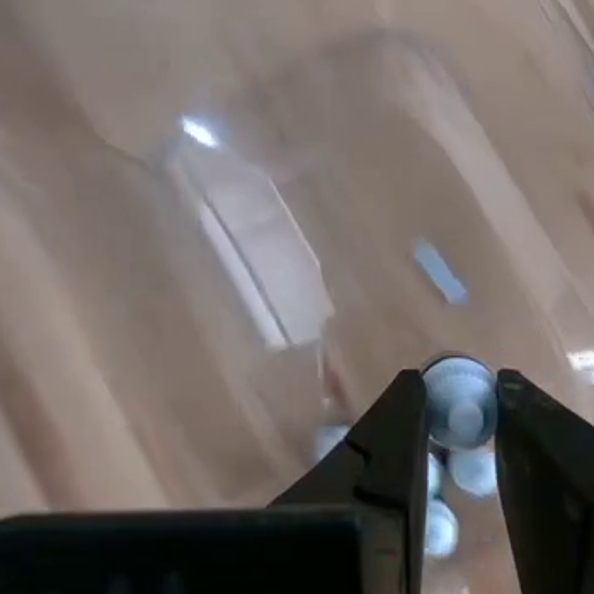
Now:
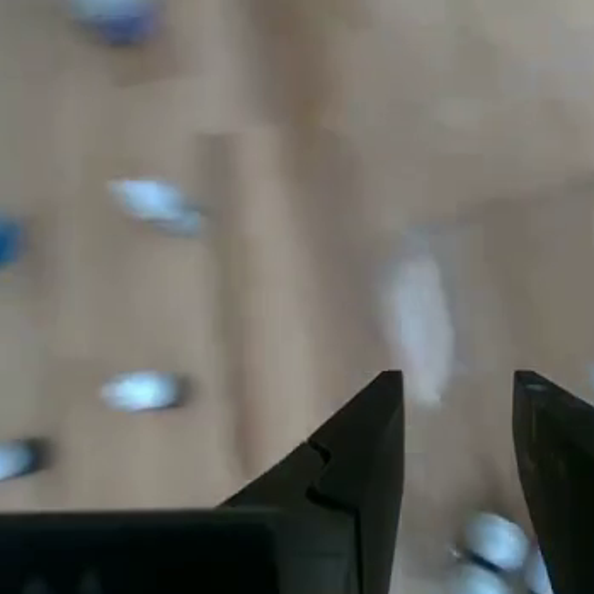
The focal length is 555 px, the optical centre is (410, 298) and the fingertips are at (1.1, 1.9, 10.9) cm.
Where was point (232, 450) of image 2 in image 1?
[26, 464]
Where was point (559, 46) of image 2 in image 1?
out of view
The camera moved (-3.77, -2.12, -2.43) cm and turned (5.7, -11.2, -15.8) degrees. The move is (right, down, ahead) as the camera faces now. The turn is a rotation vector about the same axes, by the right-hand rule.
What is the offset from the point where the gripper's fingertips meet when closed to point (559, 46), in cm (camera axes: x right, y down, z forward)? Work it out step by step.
Match in image 1: out of view, so can't triangulate
Depth by eye ≈ 30.4 cm
Right of the camera = (x - centre x) · depth / focal length = (559 - 410) · 30.4 / 555 = 8.2 cm
Down from the camera = (y - centre y) · depth / focal length = (46 - 298) · 30.4 / 555 = -13.8 cm
From the fingertips = (right, down, depth) - fingertips = (8.2, -13.8, 30.4) - (1.1, 1.9, 10.9) = (7.1, -15.7, 19.5) cm
Would the fingertips close on that exact spot? no
